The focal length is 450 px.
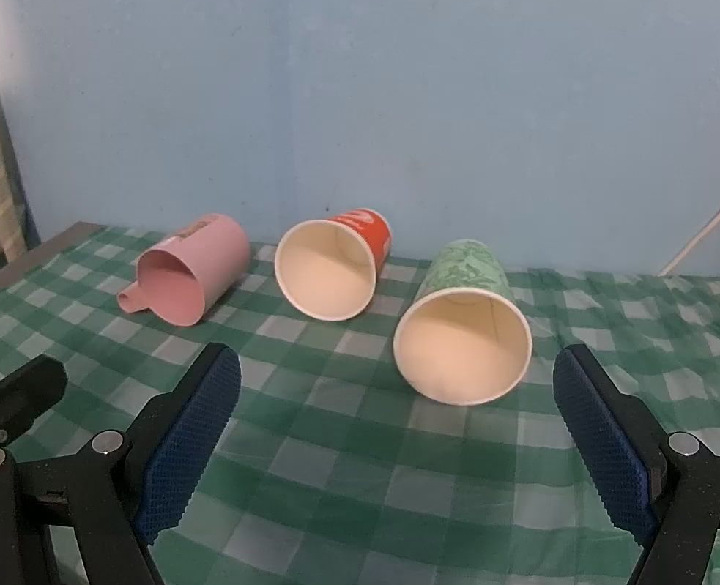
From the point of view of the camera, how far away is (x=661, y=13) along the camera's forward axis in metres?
0.283

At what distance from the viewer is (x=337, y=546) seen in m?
0.207

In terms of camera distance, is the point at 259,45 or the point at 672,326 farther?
the point at 259,45

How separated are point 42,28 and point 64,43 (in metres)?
0.063

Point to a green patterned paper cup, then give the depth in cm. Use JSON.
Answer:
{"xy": [464, 335], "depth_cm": 33.5}

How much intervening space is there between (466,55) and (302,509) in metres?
0.379

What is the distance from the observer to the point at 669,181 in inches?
14.32

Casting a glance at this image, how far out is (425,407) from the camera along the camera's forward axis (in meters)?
0.292

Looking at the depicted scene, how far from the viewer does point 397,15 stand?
0.354m

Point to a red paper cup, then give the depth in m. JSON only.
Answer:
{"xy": [334, 278], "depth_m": 0.401}

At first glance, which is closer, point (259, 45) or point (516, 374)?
point (516, 374)

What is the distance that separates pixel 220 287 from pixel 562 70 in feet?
1.186

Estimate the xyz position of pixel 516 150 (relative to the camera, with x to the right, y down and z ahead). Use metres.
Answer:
(0.147, -0.132, 0.393)

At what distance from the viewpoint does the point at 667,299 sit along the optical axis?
1.207ft

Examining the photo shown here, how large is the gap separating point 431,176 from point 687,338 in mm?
288

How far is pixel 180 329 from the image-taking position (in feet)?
1.213

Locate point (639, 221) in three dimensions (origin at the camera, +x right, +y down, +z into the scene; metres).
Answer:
(0.284, -0.065, 0.394)

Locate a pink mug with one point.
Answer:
(195, 278)

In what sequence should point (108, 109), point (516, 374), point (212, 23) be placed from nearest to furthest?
point (516, 374) → point (212, 23) → point (108, 109)

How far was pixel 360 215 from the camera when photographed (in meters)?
0.411
